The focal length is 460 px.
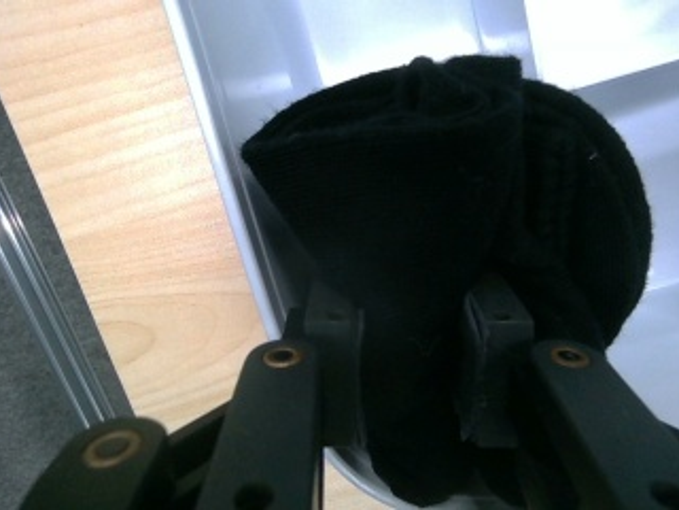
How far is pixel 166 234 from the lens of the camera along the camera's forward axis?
0.172 metres

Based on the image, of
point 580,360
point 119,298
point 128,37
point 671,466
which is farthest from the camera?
point 119,298

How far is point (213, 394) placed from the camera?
18.6 cm

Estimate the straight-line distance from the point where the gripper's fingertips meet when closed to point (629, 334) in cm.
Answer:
7.7

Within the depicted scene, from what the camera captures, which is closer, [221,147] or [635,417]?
[635,417]

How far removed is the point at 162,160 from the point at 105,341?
7.8 centimetres

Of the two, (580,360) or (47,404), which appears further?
(47,404)

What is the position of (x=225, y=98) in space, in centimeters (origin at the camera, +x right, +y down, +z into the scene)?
(-1.9, -2.7, 8.0)

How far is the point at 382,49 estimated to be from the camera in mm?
144

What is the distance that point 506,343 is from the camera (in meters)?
0.076

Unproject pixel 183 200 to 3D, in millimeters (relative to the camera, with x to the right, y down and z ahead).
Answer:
(-56, -19, 168)

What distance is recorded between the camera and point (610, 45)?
5.27 inches

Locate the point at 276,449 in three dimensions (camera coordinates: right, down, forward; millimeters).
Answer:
(-7, 23, 55)

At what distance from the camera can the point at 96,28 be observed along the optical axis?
0.156 meters

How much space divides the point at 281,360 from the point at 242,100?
0.044 meters

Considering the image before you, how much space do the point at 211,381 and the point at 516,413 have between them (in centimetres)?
13.6

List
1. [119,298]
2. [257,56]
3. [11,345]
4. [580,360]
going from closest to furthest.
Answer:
1. [580,360]
2. [257,56]
3. [119,298]
4. [11,345]

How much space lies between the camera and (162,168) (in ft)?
0.543

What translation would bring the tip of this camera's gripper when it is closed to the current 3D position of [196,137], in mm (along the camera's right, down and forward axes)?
(-63, -48, 48)

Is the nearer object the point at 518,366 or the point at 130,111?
the point at 518,366

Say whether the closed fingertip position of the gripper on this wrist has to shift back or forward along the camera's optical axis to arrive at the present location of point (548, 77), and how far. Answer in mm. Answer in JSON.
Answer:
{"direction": "forward", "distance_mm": 25}

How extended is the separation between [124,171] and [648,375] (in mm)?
178

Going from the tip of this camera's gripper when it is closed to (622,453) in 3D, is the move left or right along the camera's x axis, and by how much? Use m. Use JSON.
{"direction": "right", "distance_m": 0.019}

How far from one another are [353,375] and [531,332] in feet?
0.101

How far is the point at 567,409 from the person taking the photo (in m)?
0.059

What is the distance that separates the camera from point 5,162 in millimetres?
861

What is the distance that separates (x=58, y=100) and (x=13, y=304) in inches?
38.11
